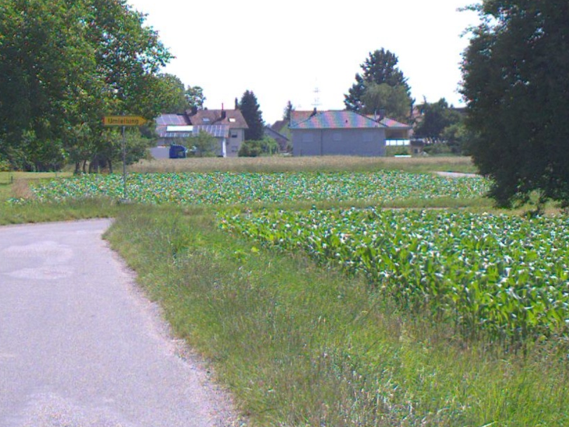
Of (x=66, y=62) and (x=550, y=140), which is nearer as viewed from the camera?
(x=550, y=140)

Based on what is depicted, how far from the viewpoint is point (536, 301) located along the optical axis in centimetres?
2015

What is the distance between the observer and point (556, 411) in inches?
423

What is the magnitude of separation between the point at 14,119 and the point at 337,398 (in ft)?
218

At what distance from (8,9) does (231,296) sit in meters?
57.4

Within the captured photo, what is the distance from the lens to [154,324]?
811 inches

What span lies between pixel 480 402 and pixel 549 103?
175 feet

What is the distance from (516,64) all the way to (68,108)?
17.5m

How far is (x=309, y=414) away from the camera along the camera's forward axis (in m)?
12.3

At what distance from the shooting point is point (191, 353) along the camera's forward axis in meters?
17.4

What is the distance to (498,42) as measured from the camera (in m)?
68.7

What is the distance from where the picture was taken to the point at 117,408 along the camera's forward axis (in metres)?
13.8

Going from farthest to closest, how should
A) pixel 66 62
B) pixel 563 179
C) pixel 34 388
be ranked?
pixel 66 62 > pixel 563 179 > pixel 34 388

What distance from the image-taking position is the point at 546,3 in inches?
2643

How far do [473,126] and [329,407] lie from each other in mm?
59652

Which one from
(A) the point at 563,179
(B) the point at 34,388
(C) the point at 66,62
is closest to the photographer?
(B) the point at 34,388

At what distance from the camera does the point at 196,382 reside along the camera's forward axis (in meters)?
15.4

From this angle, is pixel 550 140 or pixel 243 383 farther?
pixel 550 140

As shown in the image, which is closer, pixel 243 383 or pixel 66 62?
pixel 243 383

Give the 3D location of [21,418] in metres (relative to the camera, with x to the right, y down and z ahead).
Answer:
(-1.45, 1.12, 13.26)

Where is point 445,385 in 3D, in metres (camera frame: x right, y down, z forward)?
(0.89, 0.95, 13.49)

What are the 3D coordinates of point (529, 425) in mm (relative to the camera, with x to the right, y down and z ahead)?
(1084, 935, 10756)

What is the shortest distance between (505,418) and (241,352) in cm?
515
